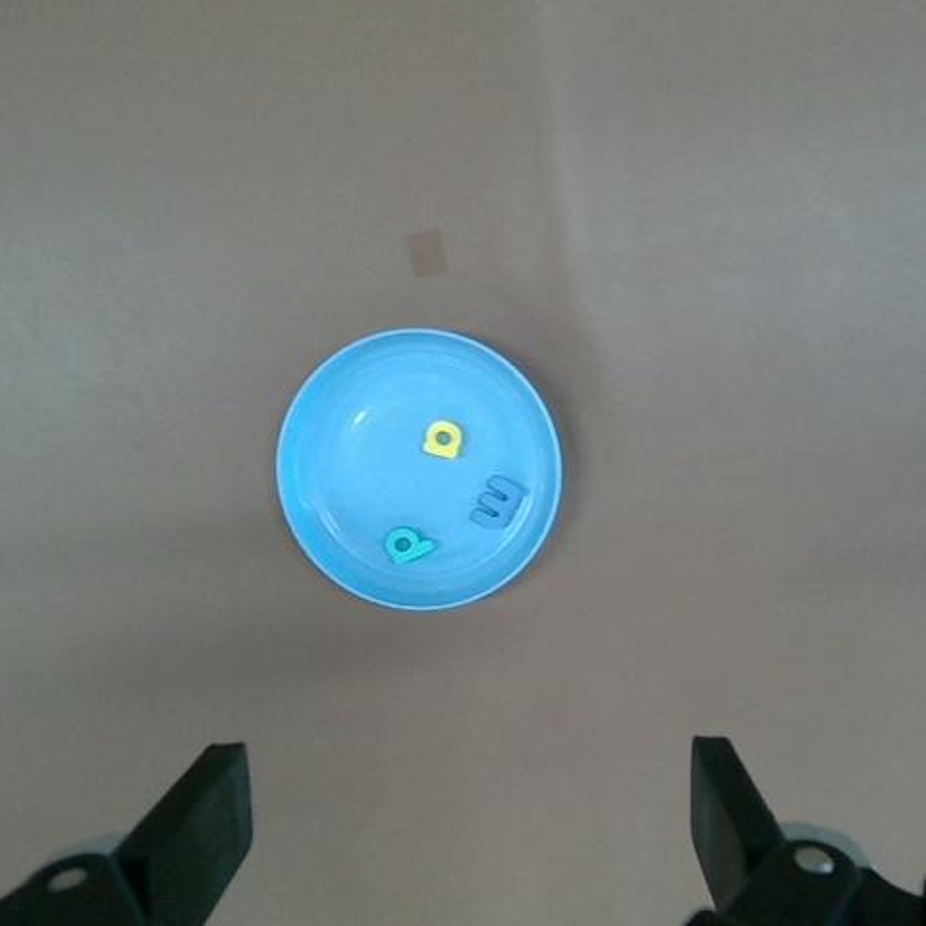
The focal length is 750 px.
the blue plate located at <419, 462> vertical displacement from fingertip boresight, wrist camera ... 0.04 m up
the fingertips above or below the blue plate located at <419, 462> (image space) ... below
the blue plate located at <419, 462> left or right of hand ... left
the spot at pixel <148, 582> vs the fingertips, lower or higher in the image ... higher
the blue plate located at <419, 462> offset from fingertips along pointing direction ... 0.38 m
